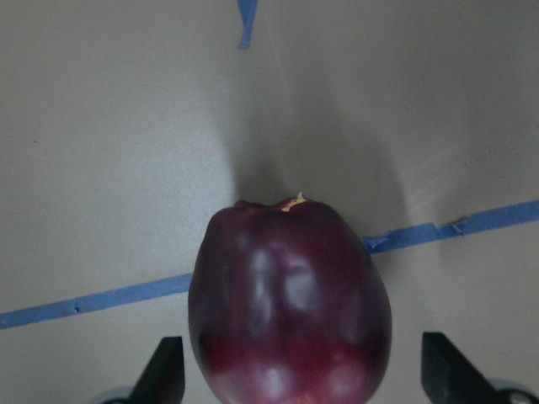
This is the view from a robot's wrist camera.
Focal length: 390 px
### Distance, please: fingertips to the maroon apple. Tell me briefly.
Straight-line range from the fingertips to the maroon apple: 1.6 inches.

